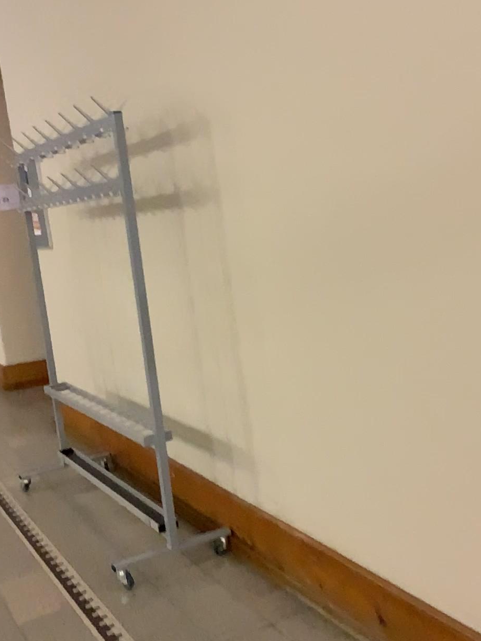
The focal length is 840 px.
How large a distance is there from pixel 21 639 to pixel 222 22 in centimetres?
216

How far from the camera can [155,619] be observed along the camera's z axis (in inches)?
112

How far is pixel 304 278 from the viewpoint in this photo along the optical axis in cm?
259

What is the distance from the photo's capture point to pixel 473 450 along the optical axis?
203cm

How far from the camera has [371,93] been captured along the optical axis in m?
2.13

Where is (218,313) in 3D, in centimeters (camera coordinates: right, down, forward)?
(-9, -3, 321)

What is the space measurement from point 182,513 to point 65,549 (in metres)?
0.51

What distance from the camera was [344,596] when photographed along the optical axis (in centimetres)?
264

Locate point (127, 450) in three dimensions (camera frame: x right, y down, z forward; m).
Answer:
(-0.59, 0.69, 4.40)

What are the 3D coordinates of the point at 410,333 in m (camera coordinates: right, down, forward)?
(0.44, 0.03, 2.17)

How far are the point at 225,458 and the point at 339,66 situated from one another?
1720 mm

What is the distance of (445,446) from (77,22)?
2.89m

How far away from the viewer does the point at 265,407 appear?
299cm

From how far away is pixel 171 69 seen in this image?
10.4ft

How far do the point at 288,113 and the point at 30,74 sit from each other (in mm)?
2788

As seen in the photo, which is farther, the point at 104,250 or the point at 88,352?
the point at 88,352

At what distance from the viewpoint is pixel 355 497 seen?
8.35 feet

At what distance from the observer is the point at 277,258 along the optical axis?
107 inches

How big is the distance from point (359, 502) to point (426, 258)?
85cm
